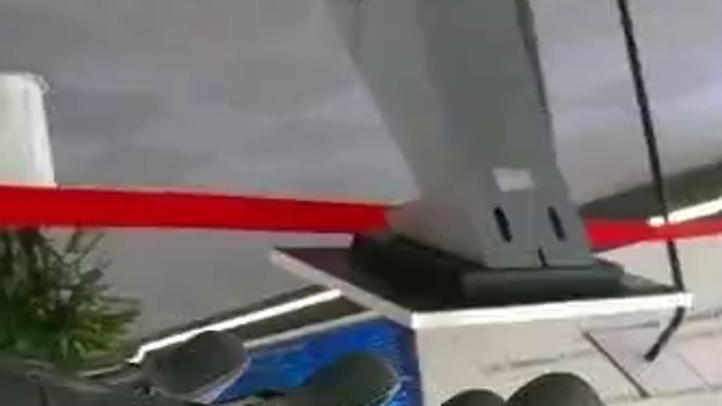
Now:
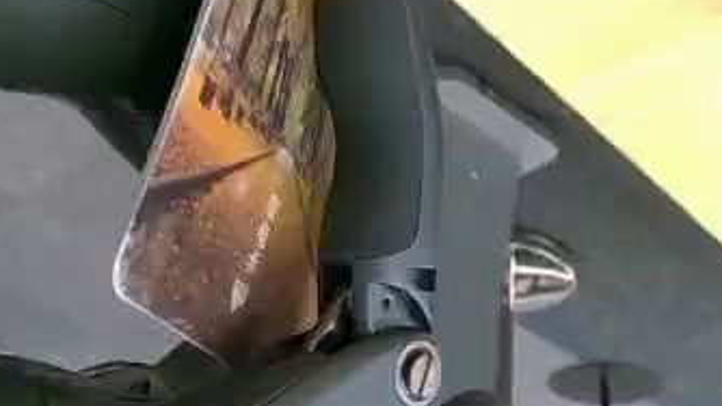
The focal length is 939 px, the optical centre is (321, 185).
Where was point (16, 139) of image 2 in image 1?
out of view
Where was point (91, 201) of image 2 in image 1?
out of view
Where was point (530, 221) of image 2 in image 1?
out of view
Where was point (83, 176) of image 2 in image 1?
out of view
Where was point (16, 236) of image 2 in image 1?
out of view
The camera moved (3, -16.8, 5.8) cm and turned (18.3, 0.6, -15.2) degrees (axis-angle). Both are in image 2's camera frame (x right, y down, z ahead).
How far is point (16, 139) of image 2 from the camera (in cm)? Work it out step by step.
In image 1: out of view, so can't triangulate
Depth: about 180.3 cm
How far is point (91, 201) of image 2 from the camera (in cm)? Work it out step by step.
In image 1: out of view, so can't triangulate
Depth: about 198.6 cm
